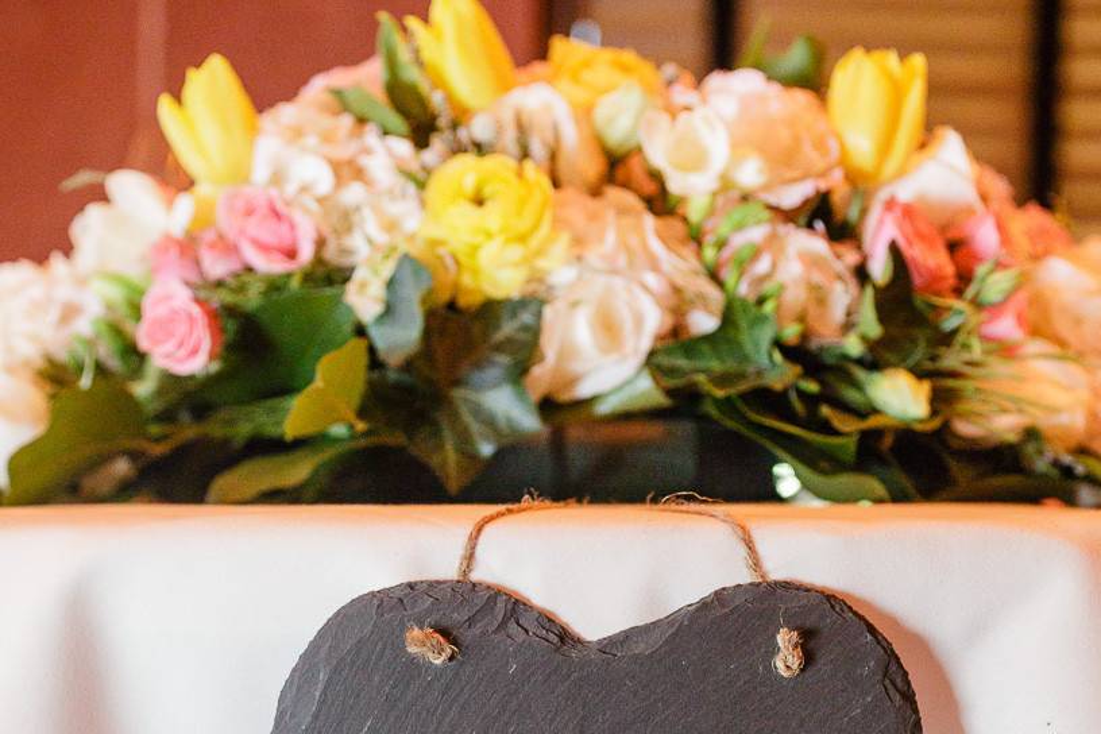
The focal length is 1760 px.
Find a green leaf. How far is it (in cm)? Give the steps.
Position in the image: (802, 458)
Edges: (706, 402), (887, 501)
Span in pixels = √((887 - 706)² + (501 - 402)²) = 206 px
Physical span ≈ 7.7 cm
Depth = focal length × physical span / span in pixels = 1760 × 7.7 / 206 = 65.8 cm
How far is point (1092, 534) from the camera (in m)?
0.533
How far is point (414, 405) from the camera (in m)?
0.671
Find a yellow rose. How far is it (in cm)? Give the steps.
Position in the image: (491, 224)
Edges: (460, 154), (520, 292)
Span in pixels = √((520 - 460)² + (292 - 154)²) = 150 px
Physical span ≈ 5.7 cm
Depth = focal length × physical span / span in pixels = 1760 × 5.7 / 150 = 66.9 cm
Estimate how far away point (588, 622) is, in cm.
52.6
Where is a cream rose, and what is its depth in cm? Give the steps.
Position in the image: (642, 254)
Edges: (559, 189), (719, 319)
Span in pixels = √((719 - 559)² + (319 - 189)²) = 206 px
Physical span ≈ 8.0 cm
Depth = focal length × physical span / span in pixels = 1760 × 8.0 / 206 = 68.3 cm
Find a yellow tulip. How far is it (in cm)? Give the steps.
Position in the image: (209, 130)
Edges: (208, 223), (209, 55)
Span in pixels = √((209 - 208)² + (223 - 55)²) = 168 px
Physical span ≈ 6.7 cm
Depth = focal length × physical span / span in pixels = 1760 × 6.7 / 168 = 70.2 cm
